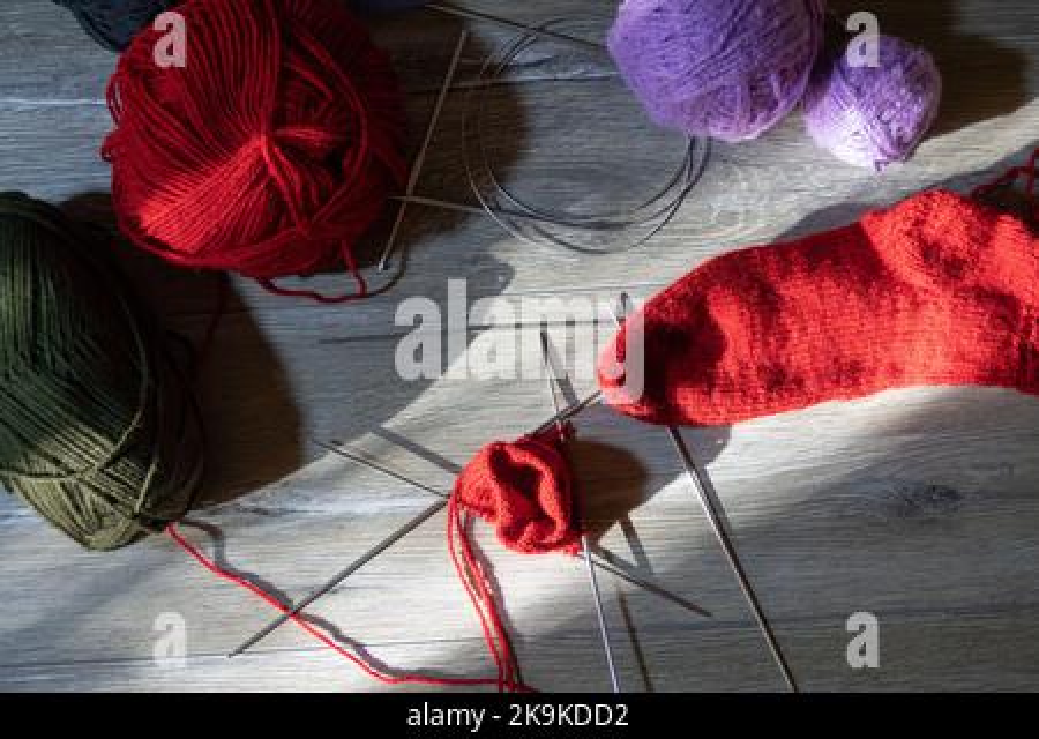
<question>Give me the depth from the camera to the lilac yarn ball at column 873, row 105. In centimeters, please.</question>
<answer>71.7 centimeters</answer>
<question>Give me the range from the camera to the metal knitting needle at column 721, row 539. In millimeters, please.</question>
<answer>753 millimeters</answer>
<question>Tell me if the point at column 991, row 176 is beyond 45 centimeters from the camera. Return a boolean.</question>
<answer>true</answer>
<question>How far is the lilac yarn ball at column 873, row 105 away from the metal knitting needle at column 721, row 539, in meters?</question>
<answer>0.204 meters</answer>
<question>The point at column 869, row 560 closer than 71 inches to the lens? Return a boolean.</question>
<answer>true</answer>
